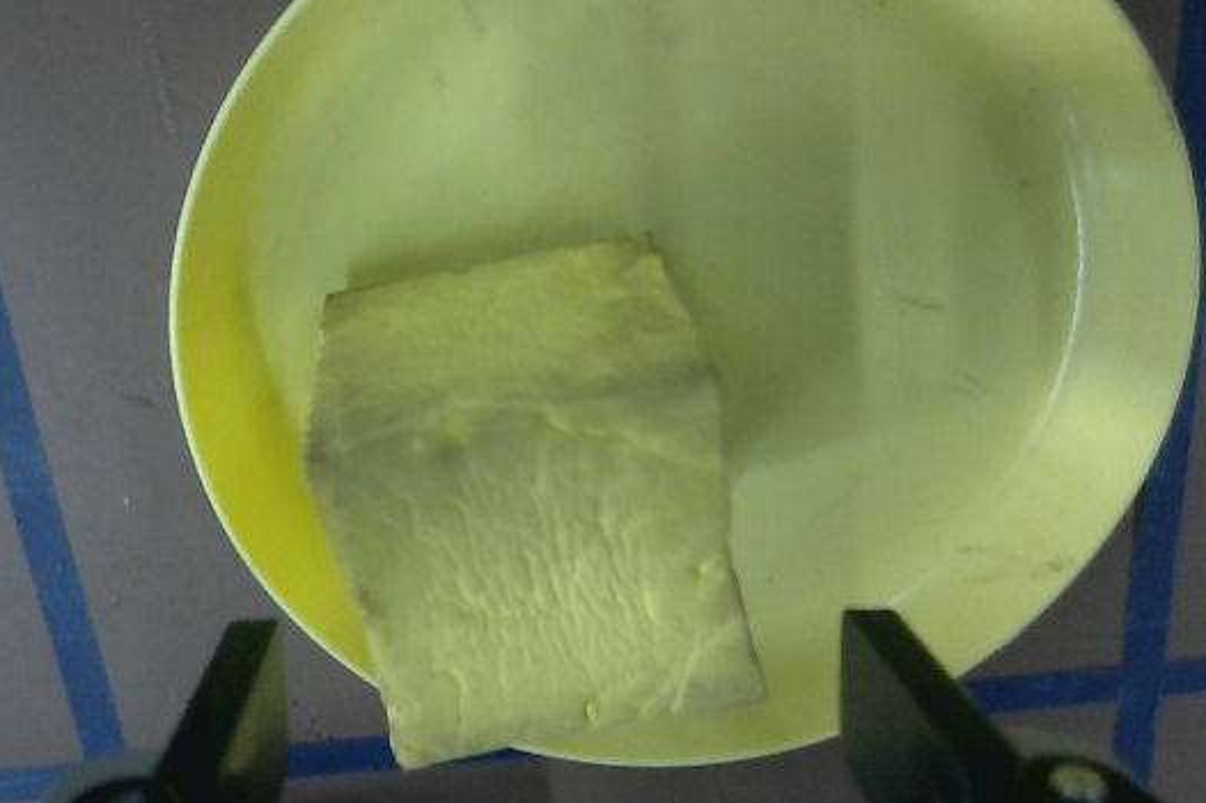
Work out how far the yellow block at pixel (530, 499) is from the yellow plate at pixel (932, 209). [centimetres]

10.0 cm

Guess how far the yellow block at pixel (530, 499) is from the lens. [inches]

6.2 in

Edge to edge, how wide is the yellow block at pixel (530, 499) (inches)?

2.4 in

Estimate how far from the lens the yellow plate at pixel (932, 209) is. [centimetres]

20.0 cm

